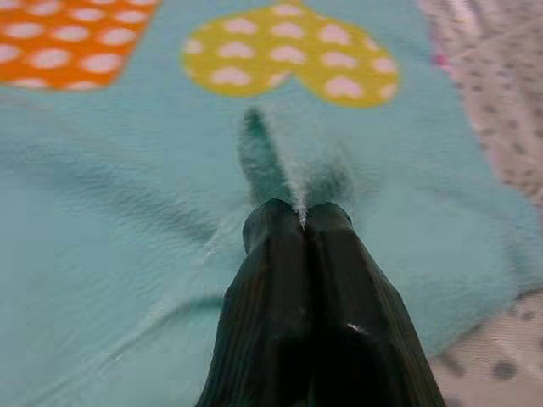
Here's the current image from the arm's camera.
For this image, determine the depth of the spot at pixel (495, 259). Approximately 12.3 centimetres.
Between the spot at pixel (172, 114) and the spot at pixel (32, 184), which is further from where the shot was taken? The spot at pixel (172, 114).
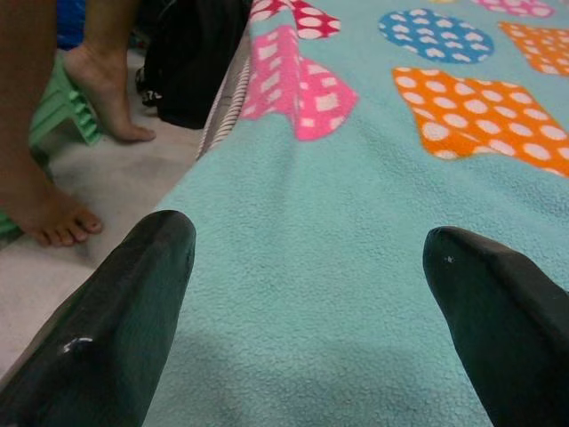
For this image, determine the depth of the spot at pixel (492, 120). Approximately 30.4 centimetres.
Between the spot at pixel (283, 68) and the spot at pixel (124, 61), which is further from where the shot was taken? The spot at pixel (124, 61).
